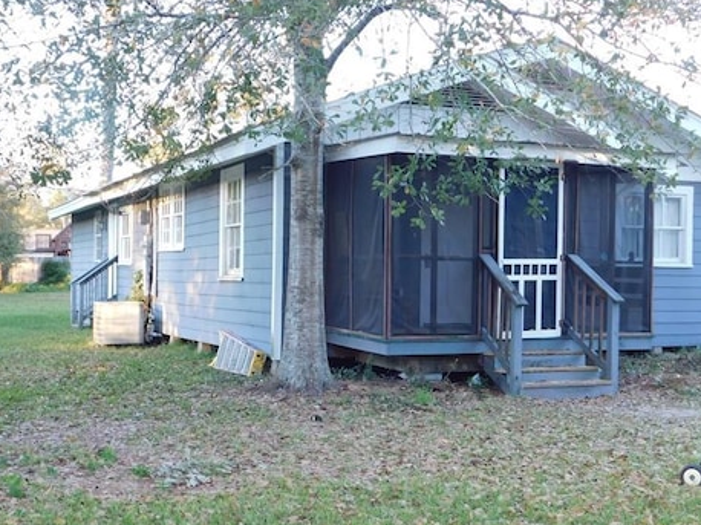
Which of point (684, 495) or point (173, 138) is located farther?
point (173, 138)

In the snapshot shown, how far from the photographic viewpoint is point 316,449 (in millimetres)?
6919

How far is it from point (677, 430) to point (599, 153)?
3.24 meters

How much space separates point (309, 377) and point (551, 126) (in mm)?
3550

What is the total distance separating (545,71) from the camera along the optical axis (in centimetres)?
835

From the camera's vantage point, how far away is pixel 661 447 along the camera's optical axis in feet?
23.1

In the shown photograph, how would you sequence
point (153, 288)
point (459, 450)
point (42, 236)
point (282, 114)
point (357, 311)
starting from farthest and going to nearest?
point (42, 236) > point (153, 288) > point (357, 311) > point (282, 114) > point (459, 450)

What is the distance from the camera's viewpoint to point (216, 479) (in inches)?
235

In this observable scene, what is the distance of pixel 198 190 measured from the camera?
1422 centimetres

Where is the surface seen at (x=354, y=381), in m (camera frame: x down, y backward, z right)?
(1.35, -10.05, 0.04)

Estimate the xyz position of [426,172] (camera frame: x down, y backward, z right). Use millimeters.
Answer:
(-971, -9687, 816)

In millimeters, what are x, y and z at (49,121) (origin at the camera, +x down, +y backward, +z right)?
(-1284, -8235, -2746)

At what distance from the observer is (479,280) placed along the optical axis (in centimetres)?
991

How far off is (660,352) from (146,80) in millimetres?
8499

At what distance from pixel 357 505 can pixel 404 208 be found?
393 centimetres

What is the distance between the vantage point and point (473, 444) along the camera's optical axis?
23.3 ft

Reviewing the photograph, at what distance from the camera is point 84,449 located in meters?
6.87

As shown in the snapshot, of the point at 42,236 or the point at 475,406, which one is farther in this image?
the point at 42,236

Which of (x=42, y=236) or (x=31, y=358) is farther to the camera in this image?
(x=42, y=236)

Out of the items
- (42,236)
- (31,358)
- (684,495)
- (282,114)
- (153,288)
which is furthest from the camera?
(42,236)

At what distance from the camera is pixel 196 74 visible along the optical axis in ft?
26.9

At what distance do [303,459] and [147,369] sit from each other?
228 inches

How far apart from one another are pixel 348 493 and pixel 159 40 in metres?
4.47
